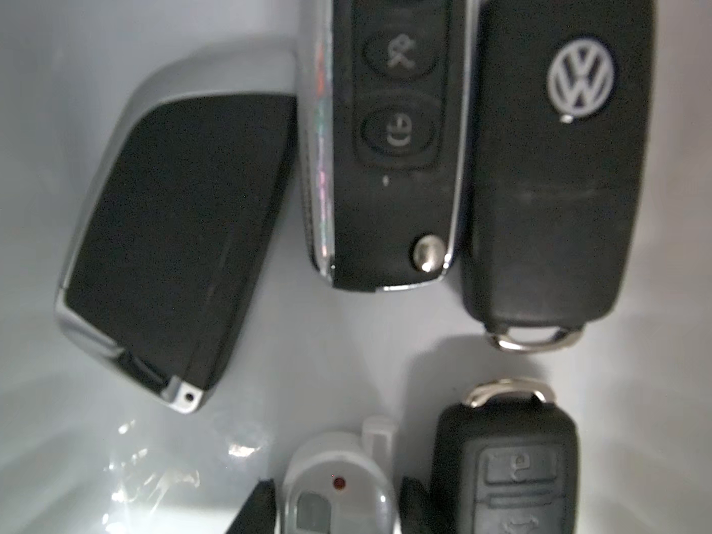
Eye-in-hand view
Tell me, which is closer to the gripper's fingertips: the car key near [340, 530] or the smart key near [179, 247]? Return JSON.
Answer: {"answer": "car key"}
For the gripper to line itself up with the three-button key near [504, 504], does it need to move left or right? Return JSON.
Answer: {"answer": "right"}
To reach the car key near [340, 530], does the badge key near [557, 173] need to go left or right, judging by the image? Return JSON.
Answer: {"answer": "left"}
For reaching the badge key near [557, 173], does the car key near [340, 530] go up or down in the picture? Return JSON.
Answer: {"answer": "up"}
With respect to the three-button key near [504, 504], is the flip key near [384, 142] on the right or the left as seen in the photo? Return JSON.
Answer: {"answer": "left"}
In the frame, which way do you look from the badge key near [557, 173] to find the three-button key near [504, 504]: down or up? Return JSON.
Answer: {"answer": "down"}
is the car key near [340, 530] down or up from the flip key near [384, 142] in the frame
Return JSON.
Answer: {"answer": "down"}
